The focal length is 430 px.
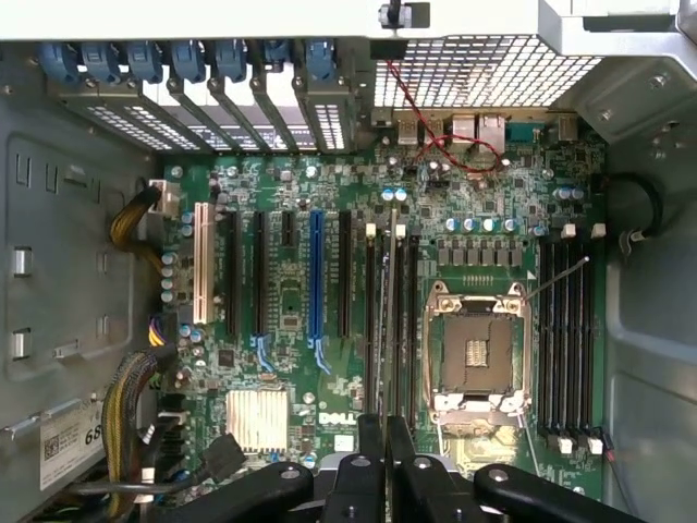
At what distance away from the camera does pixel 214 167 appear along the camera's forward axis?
0.319 meters

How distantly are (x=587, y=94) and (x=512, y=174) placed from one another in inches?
3.04

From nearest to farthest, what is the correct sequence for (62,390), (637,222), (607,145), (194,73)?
(194,73) < (62,390) < (637,222) < (607,145)

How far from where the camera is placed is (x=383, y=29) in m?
0.163

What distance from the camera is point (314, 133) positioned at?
0.886 ft

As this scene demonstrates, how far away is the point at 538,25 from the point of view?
161 mm

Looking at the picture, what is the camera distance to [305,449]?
0.316 meters

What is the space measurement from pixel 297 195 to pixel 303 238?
0.032 meters

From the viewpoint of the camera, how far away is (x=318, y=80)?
0.667ft

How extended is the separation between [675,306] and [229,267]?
0.281 m

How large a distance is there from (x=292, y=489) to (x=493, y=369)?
0.253 metres

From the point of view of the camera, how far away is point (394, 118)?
0.292 meters

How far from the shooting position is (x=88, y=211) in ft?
0.808

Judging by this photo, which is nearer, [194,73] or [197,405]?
[194,73]

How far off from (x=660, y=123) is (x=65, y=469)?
36.8 centimetres

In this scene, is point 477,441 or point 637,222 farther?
point 477,441

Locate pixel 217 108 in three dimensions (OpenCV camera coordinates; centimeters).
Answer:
(-7.0, -8.5, 23.0)

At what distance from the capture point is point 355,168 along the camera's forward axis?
12.42 inches

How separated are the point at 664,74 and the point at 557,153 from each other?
12.2 cm

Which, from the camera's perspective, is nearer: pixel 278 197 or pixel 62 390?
pixel 62 390

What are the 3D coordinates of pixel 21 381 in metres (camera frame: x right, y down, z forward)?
(-0.154, 0.054, 0.199)

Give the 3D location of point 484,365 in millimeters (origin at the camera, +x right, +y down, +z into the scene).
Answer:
(100, 72, 312)

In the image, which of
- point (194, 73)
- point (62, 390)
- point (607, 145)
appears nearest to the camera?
point (194, 73)
